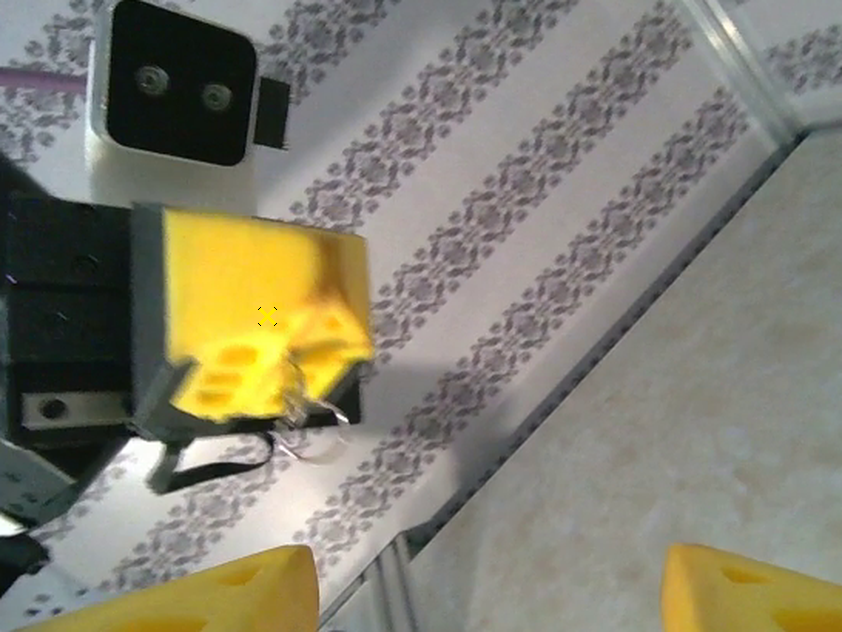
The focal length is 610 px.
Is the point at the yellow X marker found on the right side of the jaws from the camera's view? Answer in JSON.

{"estimate": false}

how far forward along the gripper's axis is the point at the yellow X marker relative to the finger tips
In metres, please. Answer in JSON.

{"estimate_m": 0.049}

